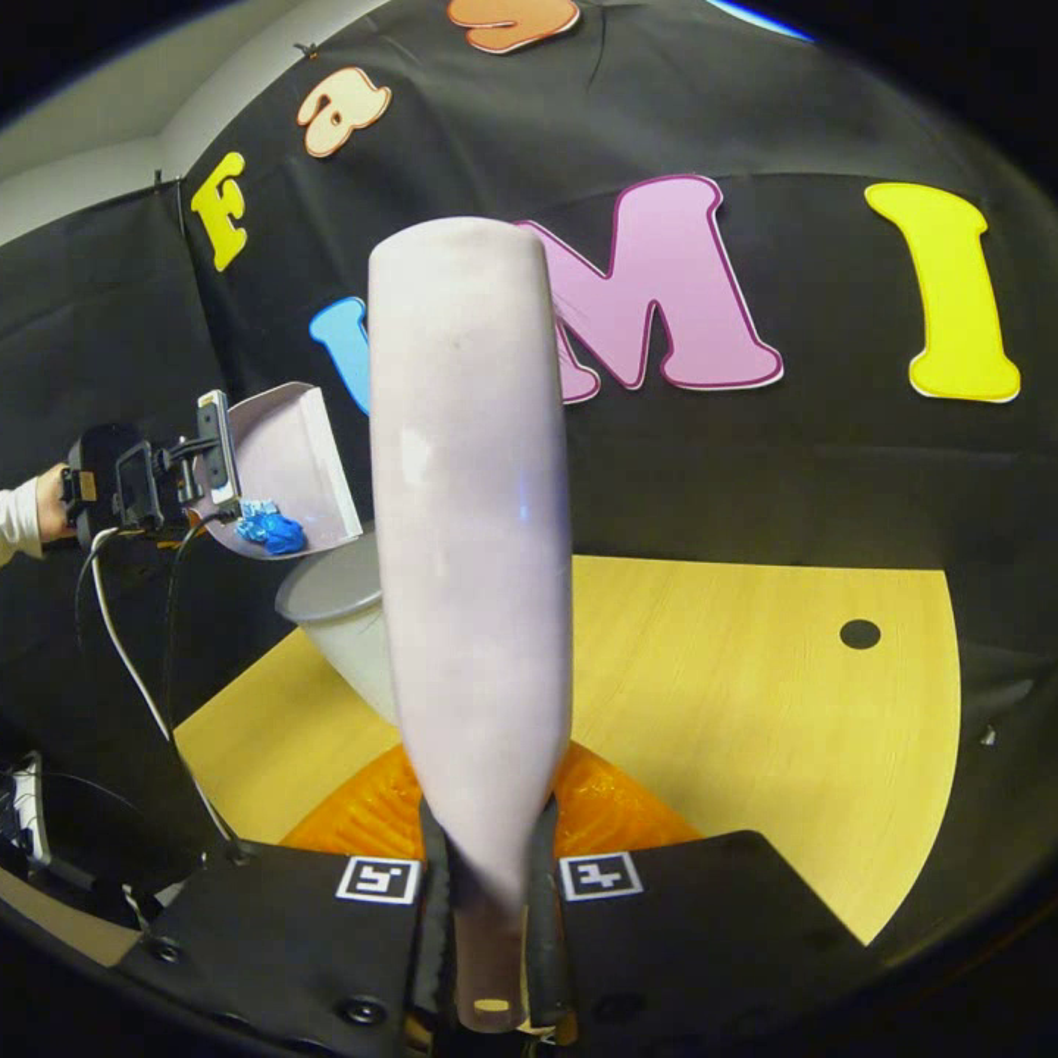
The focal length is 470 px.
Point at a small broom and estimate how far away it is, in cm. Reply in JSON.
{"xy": [475, 559], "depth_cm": 8.5}
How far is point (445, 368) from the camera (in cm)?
8.2
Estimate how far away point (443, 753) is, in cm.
9.1
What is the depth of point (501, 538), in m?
0.085
